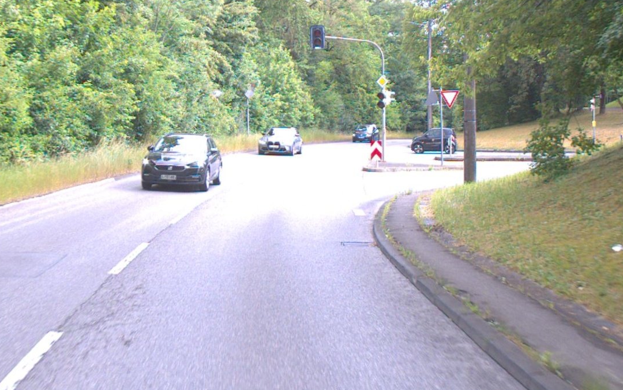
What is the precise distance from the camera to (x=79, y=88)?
26845mm

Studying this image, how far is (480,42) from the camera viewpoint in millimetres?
18389

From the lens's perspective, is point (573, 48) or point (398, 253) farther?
point (573, 48)

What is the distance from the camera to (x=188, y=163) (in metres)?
24.6

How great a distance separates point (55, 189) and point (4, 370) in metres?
15.6

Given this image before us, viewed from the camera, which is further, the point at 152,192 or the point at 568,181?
the point at 152,192

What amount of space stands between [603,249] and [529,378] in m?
4.15

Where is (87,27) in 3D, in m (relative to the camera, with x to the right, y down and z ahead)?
(-6.77, -4.81, 27.51)

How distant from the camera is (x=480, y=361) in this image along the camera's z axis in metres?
6.85

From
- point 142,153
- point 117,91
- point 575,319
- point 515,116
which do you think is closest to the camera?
point 575,319

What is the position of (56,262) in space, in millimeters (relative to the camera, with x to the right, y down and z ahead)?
(-3029, 769, 10925)

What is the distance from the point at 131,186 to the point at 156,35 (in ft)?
60.2

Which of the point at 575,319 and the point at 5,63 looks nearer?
the point at 575,319

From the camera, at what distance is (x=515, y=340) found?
282 inches

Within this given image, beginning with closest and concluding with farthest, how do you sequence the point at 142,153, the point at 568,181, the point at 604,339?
1. the point at 604,339
2. the point at 568,181
3. the point at 142,153

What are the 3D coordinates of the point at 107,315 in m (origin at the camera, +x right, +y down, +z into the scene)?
(-1.78, 1.00, 8.07)

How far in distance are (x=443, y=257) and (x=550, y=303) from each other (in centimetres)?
321

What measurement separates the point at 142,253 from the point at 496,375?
6.67 m

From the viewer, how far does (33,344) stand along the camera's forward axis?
6815 mm

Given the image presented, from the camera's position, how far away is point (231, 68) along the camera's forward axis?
54.6 m

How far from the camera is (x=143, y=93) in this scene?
3296 centimetres

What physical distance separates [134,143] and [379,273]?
24404mm

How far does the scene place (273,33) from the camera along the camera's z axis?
7905cm
